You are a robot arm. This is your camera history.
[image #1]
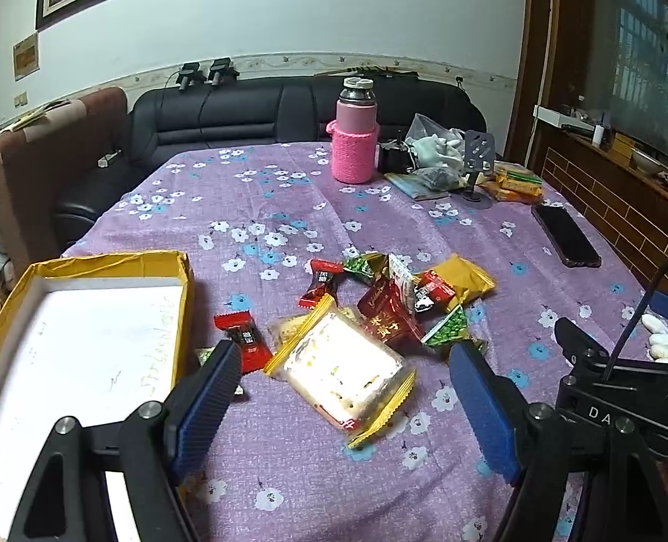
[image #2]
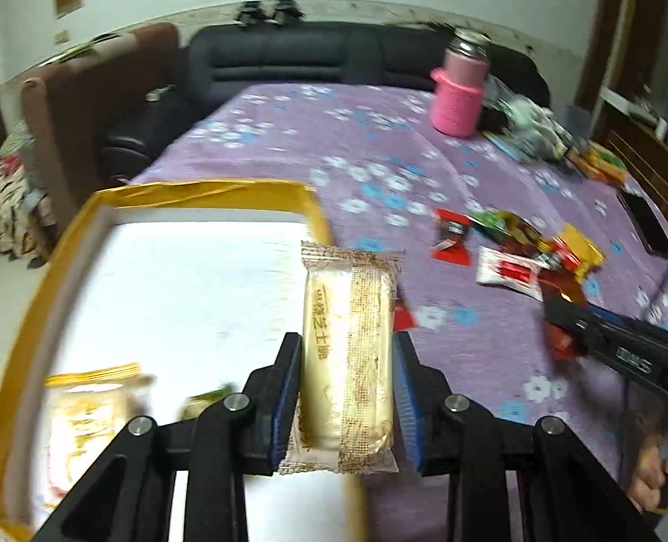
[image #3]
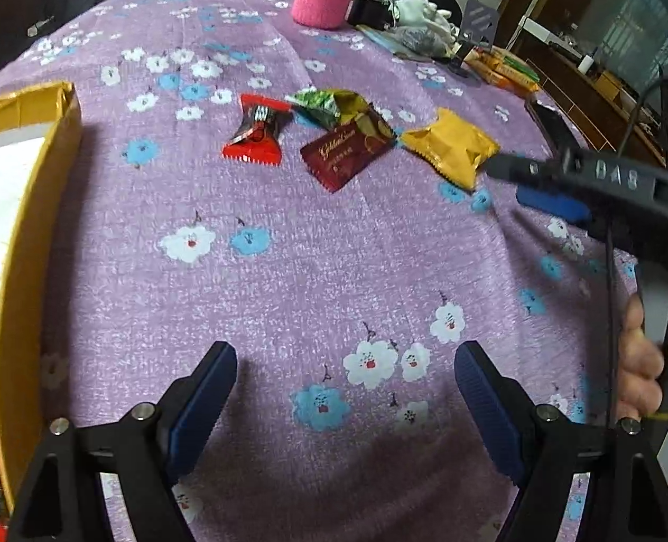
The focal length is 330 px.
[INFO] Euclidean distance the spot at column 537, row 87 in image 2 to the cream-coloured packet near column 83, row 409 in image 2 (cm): 180.2
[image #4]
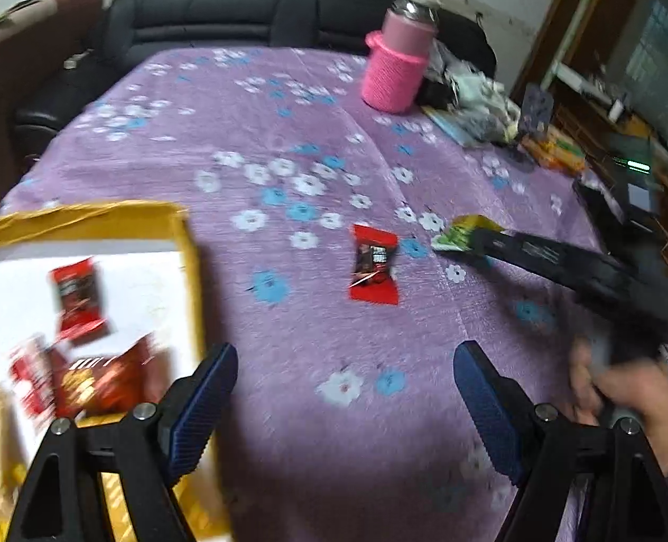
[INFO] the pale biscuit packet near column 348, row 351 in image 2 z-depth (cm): 11.6
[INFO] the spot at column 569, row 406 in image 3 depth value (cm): 15.2
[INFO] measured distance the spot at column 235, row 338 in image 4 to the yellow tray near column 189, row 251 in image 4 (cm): 6.0
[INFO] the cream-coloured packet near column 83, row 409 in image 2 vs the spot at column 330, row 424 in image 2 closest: spot at column 330, row 424 in image 2
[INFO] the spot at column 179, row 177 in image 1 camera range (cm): 56.5
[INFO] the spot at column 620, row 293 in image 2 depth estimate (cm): 26.0
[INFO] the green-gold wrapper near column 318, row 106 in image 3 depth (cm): 20.6
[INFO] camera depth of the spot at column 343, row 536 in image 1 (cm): 15.1
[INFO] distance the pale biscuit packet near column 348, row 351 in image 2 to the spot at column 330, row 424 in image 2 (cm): 2.8
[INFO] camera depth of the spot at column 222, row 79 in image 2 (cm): 124.2
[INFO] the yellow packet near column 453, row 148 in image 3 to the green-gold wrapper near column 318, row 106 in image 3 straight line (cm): 10.0
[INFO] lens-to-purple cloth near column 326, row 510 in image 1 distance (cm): 16.6
